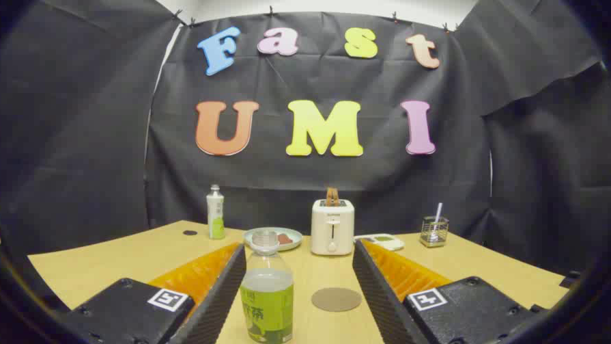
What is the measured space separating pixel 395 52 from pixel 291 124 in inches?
29.95

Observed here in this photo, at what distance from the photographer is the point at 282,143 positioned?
98.1 centimetres

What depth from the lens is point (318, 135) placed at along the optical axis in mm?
986

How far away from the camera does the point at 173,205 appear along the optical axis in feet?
3.116

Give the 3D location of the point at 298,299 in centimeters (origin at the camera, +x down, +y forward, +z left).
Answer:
(28.5, 35.7, 1.2)

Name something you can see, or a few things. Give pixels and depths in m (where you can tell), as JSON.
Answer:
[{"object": "wire holder", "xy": [434, 231]}, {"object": "bottle", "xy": [267, 293], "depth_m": 0.194}, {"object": "plate", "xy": [297, 241], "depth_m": 0.691}, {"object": "toaster", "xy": [332, 226], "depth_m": 0.608}]

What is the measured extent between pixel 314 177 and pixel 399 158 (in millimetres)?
411

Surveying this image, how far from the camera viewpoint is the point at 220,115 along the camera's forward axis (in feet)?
3.229

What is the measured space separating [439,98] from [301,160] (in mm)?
818

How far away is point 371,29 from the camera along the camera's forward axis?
0.979 m

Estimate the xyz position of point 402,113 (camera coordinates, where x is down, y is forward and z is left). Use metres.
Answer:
(-0.317, 0.964, -0.475)

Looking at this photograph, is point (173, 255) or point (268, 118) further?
point (268, 118)

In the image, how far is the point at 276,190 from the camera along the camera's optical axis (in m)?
0.960

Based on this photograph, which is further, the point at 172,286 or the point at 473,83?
the point at 473,83

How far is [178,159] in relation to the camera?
0.933 meters

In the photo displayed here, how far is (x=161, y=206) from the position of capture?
930mm

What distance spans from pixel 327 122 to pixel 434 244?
744 millimetres
